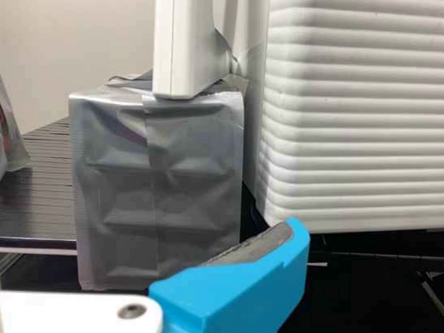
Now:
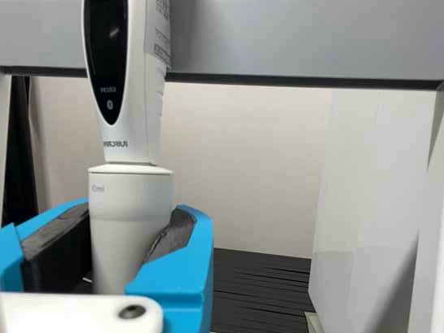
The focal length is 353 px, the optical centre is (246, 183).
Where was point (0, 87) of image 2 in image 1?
out of view
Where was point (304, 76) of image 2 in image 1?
out of view
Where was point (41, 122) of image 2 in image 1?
out of view
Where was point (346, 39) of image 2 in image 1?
out of view
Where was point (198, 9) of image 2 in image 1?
out of view
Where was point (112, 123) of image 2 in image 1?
out of view
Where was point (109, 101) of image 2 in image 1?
out of view
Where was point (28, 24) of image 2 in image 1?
out of view
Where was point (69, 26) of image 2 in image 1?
out of view
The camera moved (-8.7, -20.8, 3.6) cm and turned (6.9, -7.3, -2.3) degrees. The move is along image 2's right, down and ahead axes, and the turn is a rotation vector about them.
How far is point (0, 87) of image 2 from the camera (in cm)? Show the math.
Match in image 1: out of view, so can't triangulate
Depth by eye: about 22.5 cm
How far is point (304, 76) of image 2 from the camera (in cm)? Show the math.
Match in image 1: out of view, so can't triangulate
Depth by eye: about 16.8 cm
